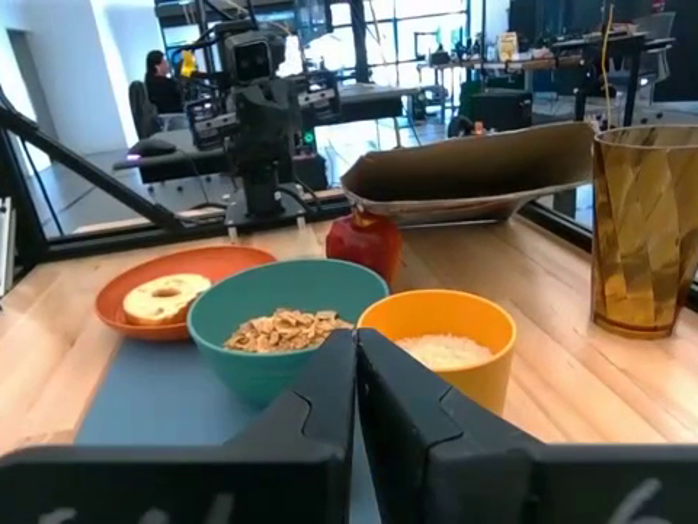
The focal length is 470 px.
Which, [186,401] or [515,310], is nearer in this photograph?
[186,401]

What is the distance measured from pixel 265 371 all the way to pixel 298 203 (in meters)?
0.465

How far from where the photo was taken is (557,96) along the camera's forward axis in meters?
4.796

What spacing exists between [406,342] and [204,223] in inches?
20.69

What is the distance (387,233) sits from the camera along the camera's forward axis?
1.531 ft

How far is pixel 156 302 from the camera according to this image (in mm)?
465

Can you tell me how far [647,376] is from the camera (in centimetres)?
35.6

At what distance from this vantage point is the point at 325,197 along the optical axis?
2.621ft

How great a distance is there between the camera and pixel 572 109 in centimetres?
467.7

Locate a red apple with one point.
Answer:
[364,239]

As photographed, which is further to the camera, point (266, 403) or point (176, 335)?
point (176, 335)

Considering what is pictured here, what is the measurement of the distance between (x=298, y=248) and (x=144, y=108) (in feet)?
13.201

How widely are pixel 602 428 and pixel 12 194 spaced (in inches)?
29.74

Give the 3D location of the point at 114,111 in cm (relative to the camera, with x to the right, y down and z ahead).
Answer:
(-254.0, -162.8, 491.9)

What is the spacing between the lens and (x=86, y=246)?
695 mm

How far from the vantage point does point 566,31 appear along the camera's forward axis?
4.553m

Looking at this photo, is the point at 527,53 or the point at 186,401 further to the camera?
the point at 527,53

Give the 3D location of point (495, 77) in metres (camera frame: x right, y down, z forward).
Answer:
(1.466, -1.859, 4.890)
